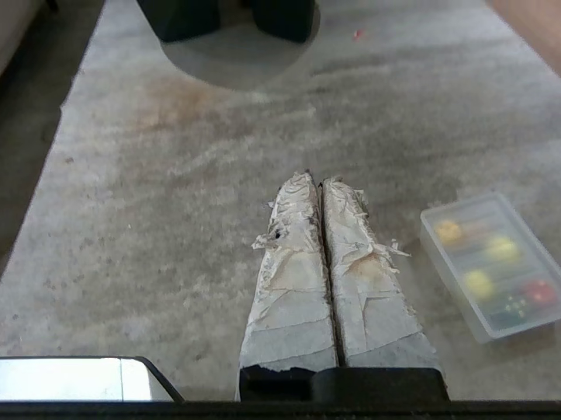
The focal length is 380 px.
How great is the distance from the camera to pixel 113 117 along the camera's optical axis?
114.7 cm

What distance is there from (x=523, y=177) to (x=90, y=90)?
1.29 metres

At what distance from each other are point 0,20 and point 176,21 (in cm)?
51.5

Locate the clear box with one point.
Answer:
(530,325)

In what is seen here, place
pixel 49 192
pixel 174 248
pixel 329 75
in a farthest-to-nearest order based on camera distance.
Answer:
pixel 329 75 > pixel 49 192 > pixel 174 248

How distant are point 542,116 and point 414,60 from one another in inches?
15.86

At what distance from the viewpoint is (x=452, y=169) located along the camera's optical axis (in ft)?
2.97

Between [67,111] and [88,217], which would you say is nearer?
[88,217]

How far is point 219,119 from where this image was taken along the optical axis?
1095 millimetres

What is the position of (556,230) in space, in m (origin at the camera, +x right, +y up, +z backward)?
(0.583, -0.044, -0.783)

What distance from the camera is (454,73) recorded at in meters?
1.13

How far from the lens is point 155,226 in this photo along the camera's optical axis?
886mm

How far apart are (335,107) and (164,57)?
66.0 cm

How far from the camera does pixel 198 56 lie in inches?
51.48

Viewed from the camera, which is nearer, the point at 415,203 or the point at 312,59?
the point at 415,203

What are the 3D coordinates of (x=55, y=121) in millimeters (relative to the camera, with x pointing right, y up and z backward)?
(-693, 274, -1162)

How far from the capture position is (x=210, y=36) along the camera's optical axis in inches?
54.43

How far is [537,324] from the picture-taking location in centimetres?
60.7
